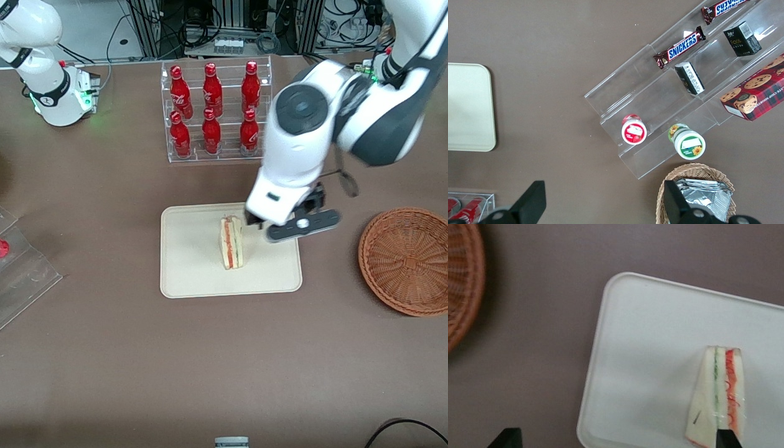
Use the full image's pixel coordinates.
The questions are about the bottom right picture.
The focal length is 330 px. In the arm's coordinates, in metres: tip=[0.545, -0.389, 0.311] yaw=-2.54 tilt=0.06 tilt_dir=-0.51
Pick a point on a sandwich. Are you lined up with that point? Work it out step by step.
Sandwich: at (720, 396)
Going straight down, the gripper lands at: (642, 341)
Error right in the picture ≈ 0.105 m
Error up in the picture ≈ -0.073 m
Picture right, in the arm's axes = (cos(yaw), sin(yaw)) = (cos(-2.54), sin(-2.54)) = (-0.824, -0.566)
Picture up, in the arm's axes = (-sin(yaw), cos(yaw)) = (0.566, -0.824)
Move = error right × picture right + error up × picture up = 0.105 × (-0.824, -0.566) + (-0.073) × (0.566, -0.824) = (-0.128, 0.001) m
Target = tip + move = (0.545, -0.389) + (-0.128, 0.001) = (0.417, -0.388) m
Length of the move = √((-0.128)² + 0.001²) = 0.128 m
Lined up (within 0.02 m)? 0.128 ≥ 0.02, so no
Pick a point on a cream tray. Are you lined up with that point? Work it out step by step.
Cream tray: at (644, 358)
Going straight down, the gripper lands at: (642, 341)
Error right in the picture ≈ 0.003 m
Error up in the picture ≈ -0.026 m
Picture right, in the arm's axes = (cos(yaw), sin(yaw)) = (cos(-2.54), sin(-2.54)) = (-0.824, -0.566)
Picture up, in the arm's axes = (-sin(yaw), cos(yaw)) = (0.566, -0.824)
Move = error right × picture right + error up × picture up = 0.003 × (-0.824, -0.566) + (-0.026) × (0.566, -0.824) = (-0.017, 0.020) m
Target = tip + move = (0.545, -0.389) + (-0.017, 0.020) = (0.528, -0.369) m
Length of the move = √((-0.017)² + 0.020²) = 0.026 m
Lined up (within 0.02 m)? 0.026 ≥ 0.02, so no
